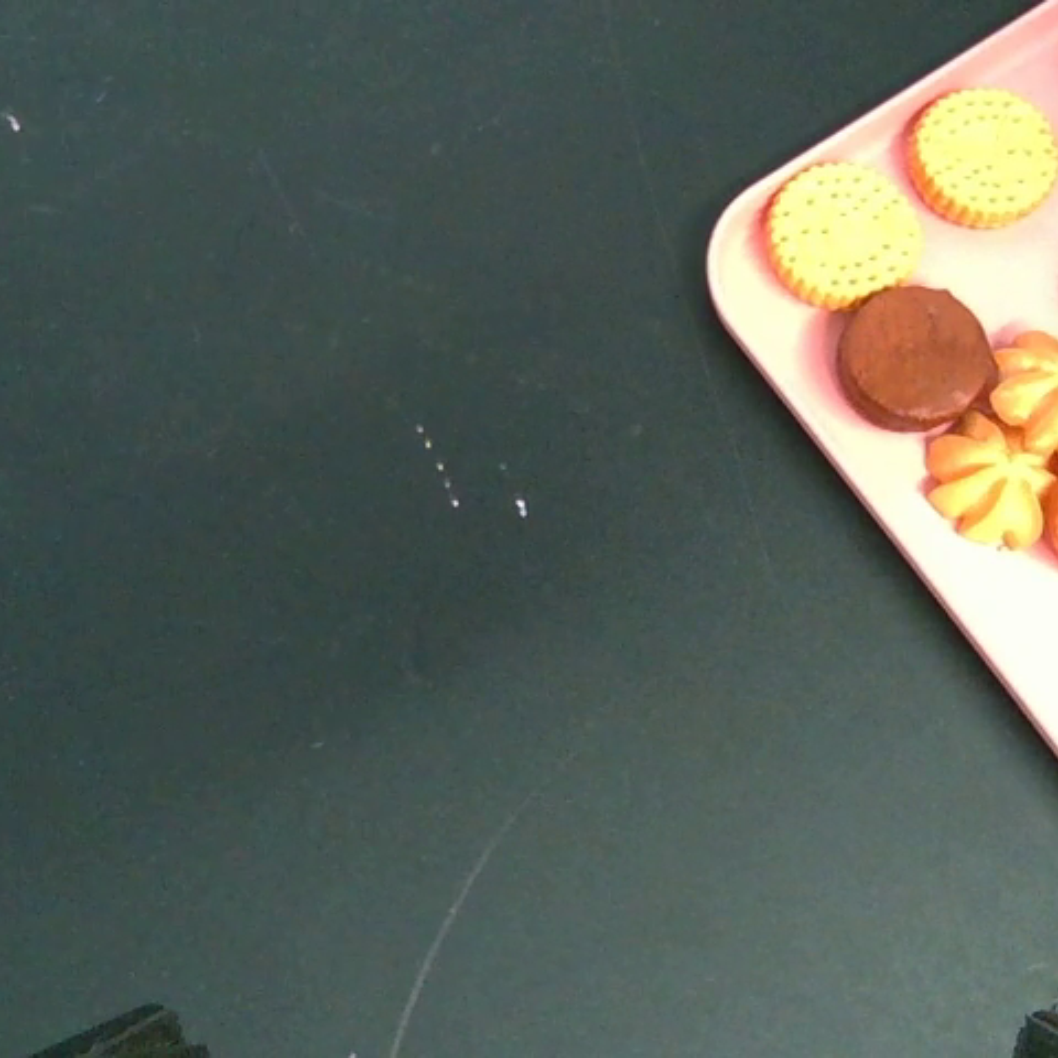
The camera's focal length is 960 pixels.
Scanning sideways across the image, starting from which edge, right or left, would the brown cookie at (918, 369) turn up later?
1) left
2) right
=> 1
Relative to the brown cookie, is the camera's pointing error a rightward one?
1) no
2) yes
=> 1
